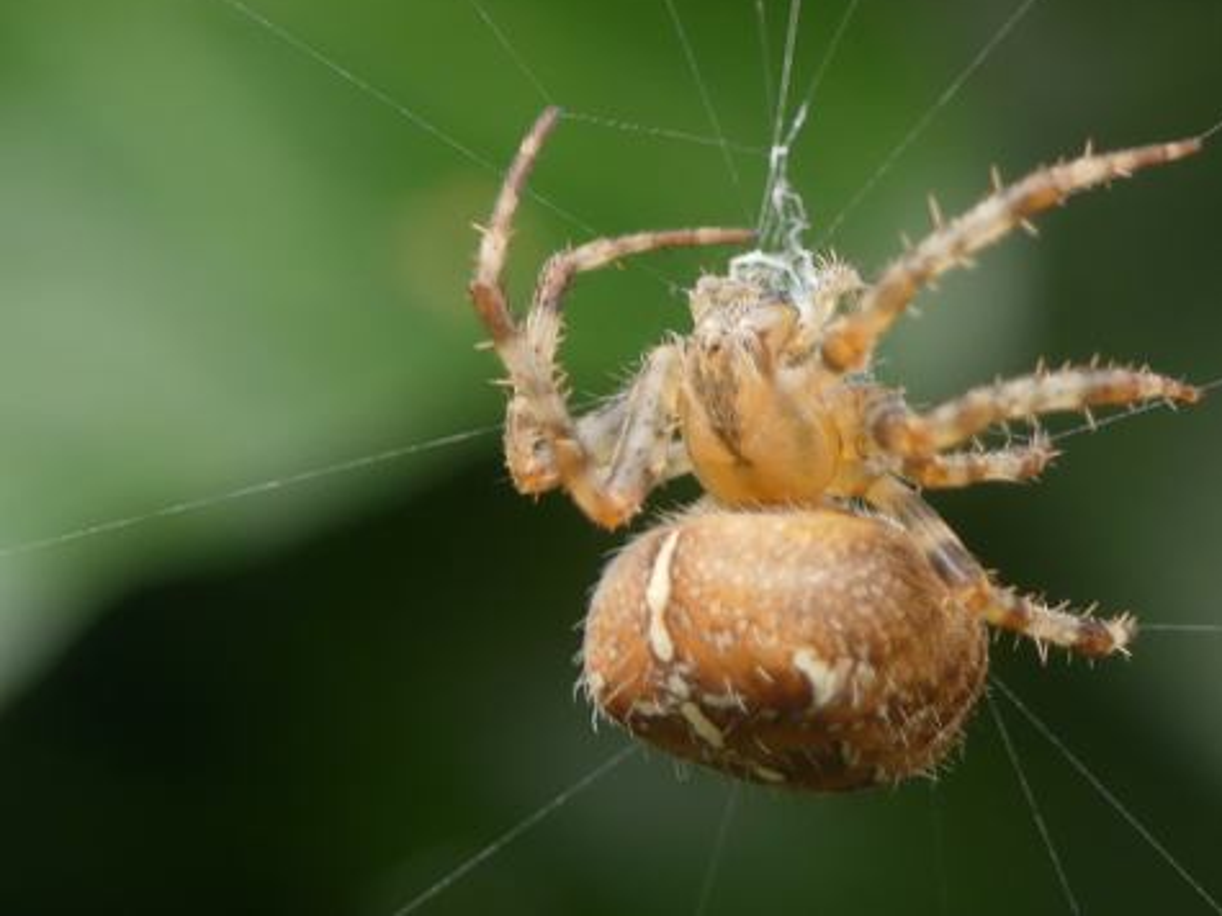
- the spider @ (796, 500) observed depth: 0.07 m
